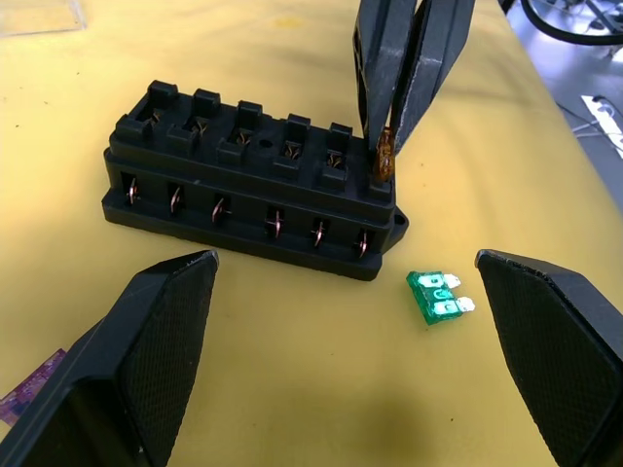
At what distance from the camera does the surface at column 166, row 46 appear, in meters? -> It's roughly 0.205 meters from the lens.
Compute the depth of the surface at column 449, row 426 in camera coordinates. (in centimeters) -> Close to 10.2 centimeters.
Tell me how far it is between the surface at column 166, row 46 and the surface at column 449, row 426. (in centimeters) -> 21.7 centimeters or so.
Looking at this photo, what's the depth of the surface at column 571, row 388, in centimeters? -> It's roughly 6.5 centimeters from the lens.
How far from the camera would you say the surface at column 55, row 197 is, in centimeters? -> I'd estimate 13.4 centimeters.
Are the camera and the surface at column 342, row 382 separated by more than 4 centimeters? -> yes
